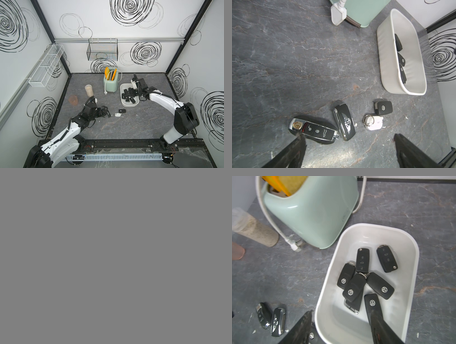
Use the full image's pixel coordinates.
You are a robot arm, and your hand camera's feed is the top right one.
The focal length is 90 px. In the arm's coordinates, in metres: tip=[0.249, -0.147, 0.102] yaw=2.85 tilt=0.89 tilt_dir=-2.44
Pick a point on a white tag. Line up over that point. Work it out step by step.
White tag: at (374, 123)
Spot straight below the gripper: (324, 126)
Error right in the image: about 0.124 m
Error up in the image: about -0.005 m (as if seen from straight overhead; perspective puts the point's pixel above the landing spot)
Image right, in the arm's axes = (cos(yaw), sin(yaw)) = (cos(2.85), sin(2.85)) = (-0.958, 0.287)
Image up, in the arm's axes = (-sin(yaw), cos(yaw)) = (-0.287, -0.958)
Move = error right * image right + error up * image up = 0.124 * (-0.958, 0.287) + (-0.005) * (-0.287, -0.958) = (-0.117, 0.040) m
Goal = tip + move = (0.249, -0.147) + (-0.117, 0.040) = (0.132, -0.107) m
Distance to move = sqrt((-0.117)^2 + 0.040^2) = 0.124 m
Already lined up (within 0.02 m)? 0.124 >= 0.02, so no
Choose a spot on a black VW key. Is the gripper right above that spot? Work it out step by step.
Black VW key: at (383, 108)
Spot straight below the gripper: (324, 126)
Error right in the image: about 0.158 m
Error up in the image: about 0.028 m
Image right, in the arm's axes = (cos(yaw), sin(yaw)) = (cos(2.85), sin(2.85)) = (-0.958, 0.287)
Image up, in the arm's axes = (-sin(yaw), cos(yaw)) = (-0.287, -0.958)
Move = error right * image right + error up * image up = 0.158 * (-0.958, 0.287) + 0.028 * (-0.287, -0.958) = (-0.159, 0.019) m
Goal = tip + move = (0.249, -0.147) + (-0.159, 0.019) = (0.090, -0.128) m
Distance to move = sqrt((-0.159)^2 + 0.019^2) = 0.160 m
Lined up (within 0.02 m)? 0.160 >= 0.02, so no
